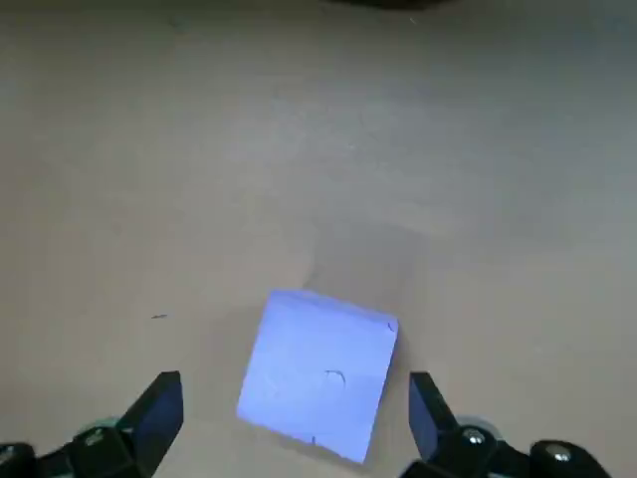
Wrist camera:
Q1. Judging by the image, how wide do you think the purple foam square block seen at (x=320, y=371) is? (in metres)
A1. ~0.062 metres

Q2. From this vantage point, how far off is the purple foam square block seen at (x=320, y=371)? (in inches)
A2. ~6.8 inches

